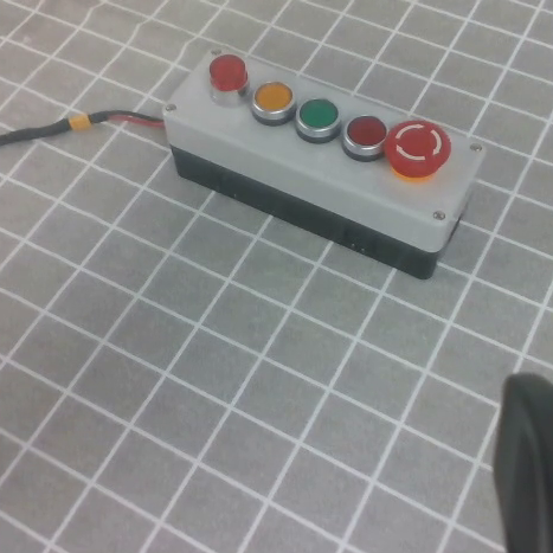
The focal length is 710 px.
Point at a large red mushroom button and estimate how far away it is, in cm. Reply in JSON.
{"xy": [418, 147], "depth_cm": 42.3}
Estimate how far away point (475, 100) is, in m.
0.554
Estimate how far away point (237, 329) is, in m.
0.465
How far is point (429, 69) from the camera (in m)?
0.572
